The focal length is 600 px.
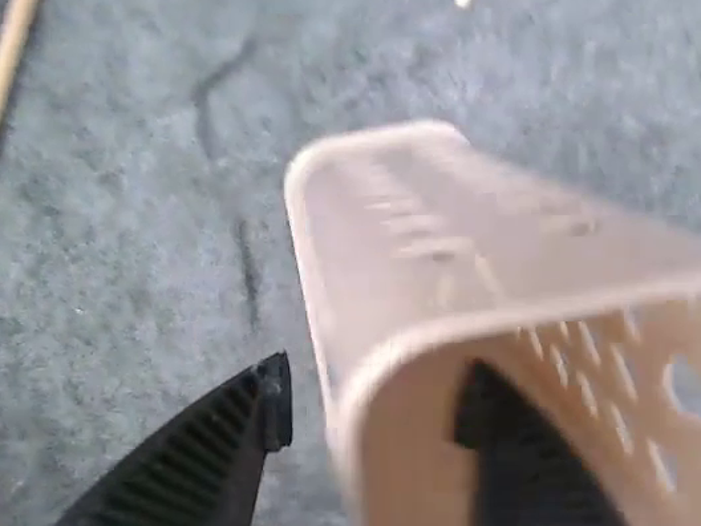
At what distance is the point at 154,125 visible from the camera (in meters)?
0.218

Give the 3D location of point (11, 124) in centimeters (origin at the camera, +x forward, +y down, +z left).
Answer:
(20.7, -4.9, 11.9)

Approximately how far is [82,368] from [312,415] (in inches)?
3.97

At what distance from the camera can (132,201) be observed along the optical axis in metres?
0.225

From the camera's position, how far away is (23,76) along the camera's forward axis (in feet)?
0.666

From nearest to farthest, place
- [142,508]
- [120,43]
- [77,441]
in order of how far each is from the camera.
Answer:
[142,508], [120,43], [77,441]

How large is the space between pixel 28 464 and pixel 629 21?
0.310m

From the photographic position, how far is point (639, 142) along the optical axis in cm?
26.9

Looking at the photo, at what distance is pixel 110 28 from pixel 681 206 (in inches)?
9.88

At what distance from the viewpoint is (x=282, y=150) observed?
232mm

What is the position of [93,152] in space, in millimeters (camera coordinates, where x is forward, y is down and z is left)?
(216, -40, 93)

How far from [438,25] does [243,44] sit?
7.3cm

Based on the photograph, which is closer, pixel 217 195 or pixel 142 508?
pixel 142 508

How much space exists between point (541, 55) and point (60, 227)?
7.81 inches

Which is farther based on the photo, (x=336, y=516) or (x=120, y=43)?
(x=336, y=516)

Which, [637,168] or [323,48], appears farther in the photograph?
[637,168]

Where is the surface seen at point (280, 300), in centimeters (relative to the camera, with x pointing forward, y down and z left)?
(25.2, 1.6, 2.9)

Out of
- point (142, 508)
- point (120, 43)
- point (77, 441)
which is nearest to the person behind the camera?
point (142, 508)

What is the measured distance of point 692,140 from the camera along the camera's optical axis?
27.5 cm

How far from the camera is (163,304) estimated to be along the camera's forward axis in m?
0.241

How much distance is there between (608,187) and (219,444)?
22.7 centimetres

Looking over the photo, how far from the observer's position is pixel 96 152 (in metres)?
0.216

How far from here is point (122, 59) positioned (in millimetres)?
208
